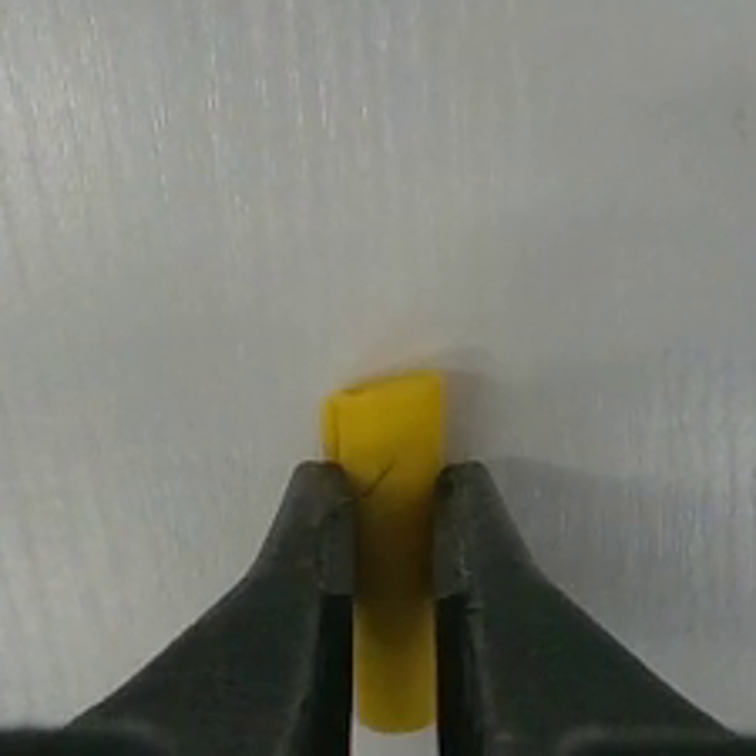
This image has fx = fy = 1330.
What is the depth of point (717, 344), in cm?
14.5
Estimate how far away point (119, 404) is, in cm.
15.0
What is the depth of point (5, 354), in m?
0.149
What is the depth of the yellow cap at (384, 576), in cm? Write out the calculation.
Physical span ≈ 4.1 cm
Edges: (384, 378), (384, 730)
Span in the image = 730 − 378 = 352 px
Depth = focal length × physical span ÷ span in the image = 1330 × 4.1 ÷ 352 = 15.5 cm
